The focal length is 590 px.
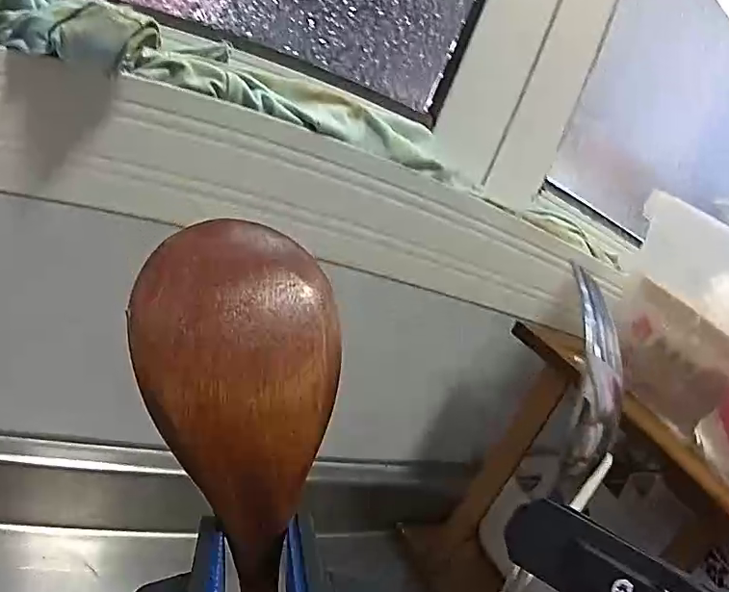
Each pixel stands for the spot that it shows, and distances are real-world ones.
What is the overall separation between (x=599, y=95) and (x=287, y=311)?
407mm

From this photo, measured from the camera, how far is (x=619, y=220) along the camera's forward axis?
0.500 m

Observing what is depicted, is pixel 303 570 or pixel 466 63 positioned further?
pixel 466 63

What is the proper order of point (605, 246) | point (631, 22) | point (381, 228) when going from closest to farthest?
point (381, 228), point (631, 22), point (605, 246)

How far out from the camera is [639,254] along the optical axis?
0.383 meters

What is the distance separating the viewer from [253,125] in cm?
27.0

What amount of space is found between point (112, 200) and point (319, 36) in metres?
0.147

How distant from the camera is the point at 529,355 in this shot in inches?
17.78

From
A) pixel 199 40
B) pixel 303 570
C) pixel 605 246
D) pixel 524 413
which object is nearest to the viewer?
pixel 303 570

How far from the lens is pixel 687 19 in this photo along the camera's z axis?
0.438 metres

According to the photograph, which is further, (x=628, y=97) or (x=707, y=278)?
(x=628, y=97)

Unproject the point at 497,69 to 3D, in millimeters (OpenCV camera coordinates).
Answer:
(91, -149, 366)

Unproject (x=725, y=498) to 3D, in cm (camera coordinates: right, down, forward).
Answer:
(20.0, 9.6, 26.4)

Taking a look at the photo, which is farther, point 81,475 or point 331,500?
point 331,500

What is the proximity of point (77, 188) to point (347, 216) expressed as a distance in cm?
14.0

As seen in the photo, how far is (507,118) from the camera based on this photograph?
38.8 cm

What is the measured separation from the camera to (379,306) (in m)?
0.356

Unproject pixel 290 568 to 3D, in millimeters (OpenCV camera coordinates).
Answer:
(-12, 46, 93)

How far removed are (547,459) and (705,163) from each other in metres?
0.345

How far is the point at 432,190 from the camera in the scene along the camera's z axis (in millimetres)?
337

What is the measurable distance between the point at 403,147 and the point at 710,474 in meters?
0.254

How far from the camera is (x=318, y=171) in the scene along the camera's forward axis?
0.976 ft

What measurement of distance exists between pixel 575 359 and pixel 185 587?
32.9cm
